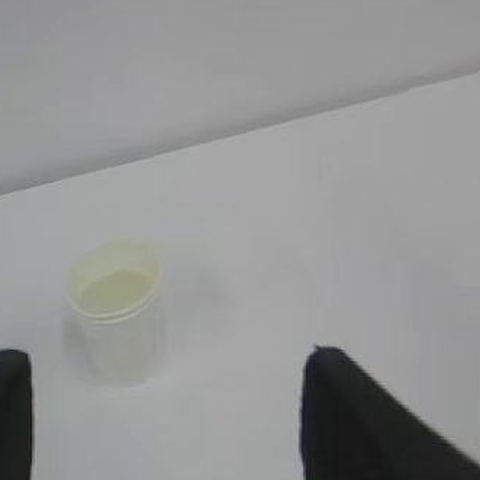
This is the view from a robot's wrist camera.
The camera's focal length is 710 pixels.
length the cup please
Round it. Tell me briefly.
Roughly 0.10 m.
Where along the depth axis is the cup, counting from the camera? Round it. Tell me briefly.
Roughly 0.52 m from the viewpoint.
